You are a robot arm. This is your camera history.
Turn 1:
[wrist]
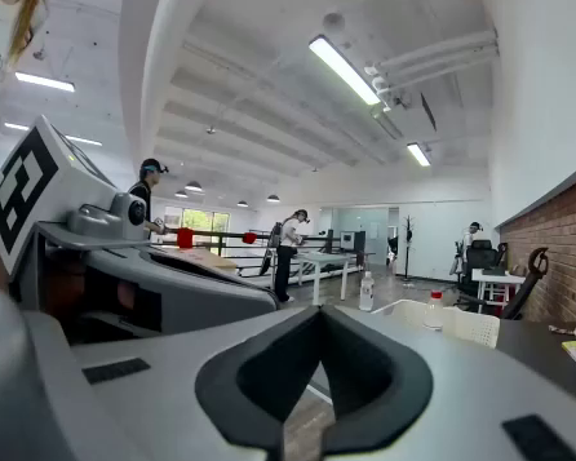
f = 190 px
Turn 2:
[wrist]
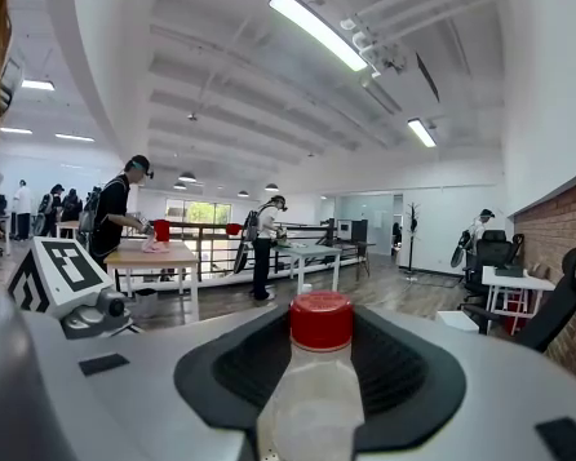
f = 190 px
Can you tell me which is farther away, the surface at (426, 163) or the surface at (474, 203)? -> the surface at (426, 163)
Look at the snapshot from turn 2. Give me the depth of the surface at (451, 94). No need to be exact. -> 190 centimeters
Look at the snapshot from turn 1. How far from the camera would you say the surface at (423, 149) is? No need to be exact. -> 304 centimeters
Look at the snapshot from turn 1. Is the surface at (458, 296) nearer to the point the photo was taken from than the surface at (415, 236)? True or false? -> true
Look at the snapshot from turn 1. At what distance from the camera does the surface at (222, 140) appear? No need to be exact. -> 513 centimeters
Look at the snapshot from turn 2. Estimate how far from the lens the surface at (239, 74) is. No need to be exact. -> 278 centimeters
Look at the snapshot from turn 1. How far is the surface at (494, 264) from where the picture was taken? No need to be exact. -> 211 centimeters
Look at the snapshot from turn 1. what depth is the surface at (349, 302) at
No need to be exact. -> 319 centimeters
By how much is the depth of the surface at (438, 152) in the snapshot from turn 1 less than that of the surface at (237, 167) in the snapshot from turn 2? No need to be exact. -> 252 centimeters
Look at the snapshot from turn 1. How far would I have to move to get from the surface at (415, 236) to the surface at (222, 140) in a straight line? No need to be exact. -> 599 centimeters
